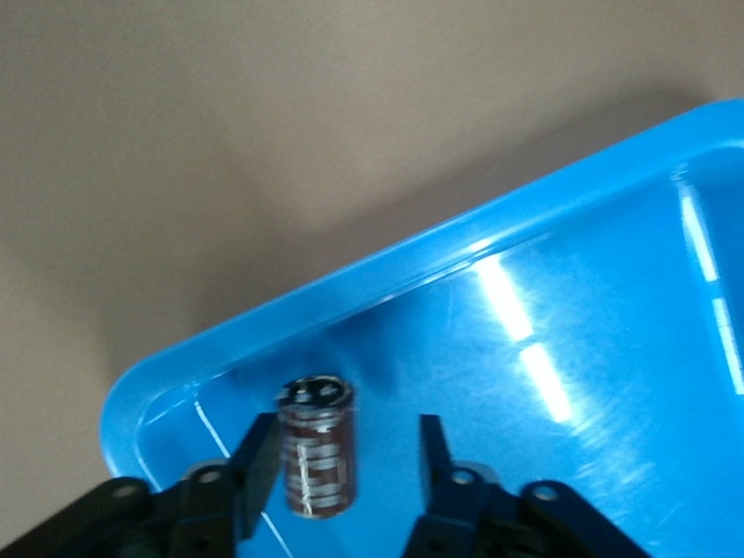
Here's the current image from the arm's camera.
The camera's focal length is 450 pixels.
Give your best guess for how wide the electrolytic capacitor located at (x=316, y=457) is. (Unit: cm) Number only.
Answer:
2.5
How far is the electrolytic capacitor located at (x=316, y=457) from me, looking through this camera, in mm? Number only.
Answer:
146
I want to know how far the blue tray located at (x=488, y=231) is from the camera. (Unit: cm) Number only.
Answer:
13.7
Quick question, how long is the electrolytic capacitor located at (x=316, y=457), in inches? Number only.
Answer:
1.9
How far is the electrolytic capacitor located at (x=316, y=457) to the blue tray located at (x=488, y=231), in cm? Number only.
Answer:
9.0
